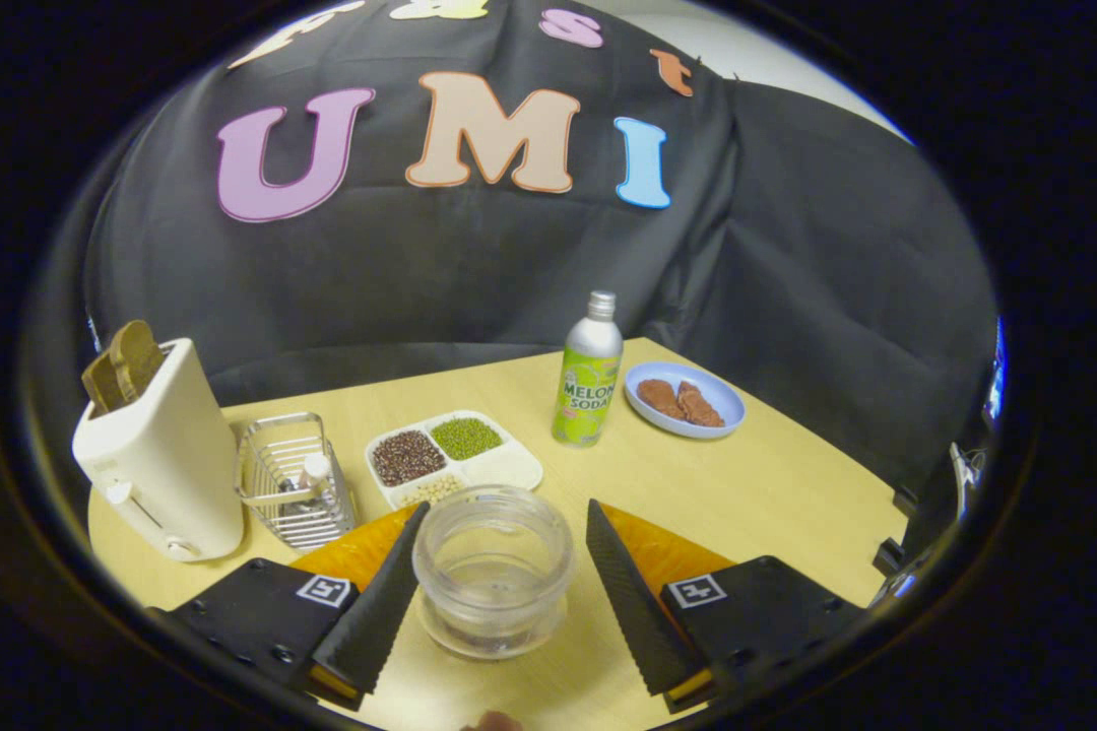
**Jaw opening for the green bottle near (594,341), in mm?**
55 millimeters.

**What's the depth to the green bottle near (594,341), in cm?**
30.1 centimeters.

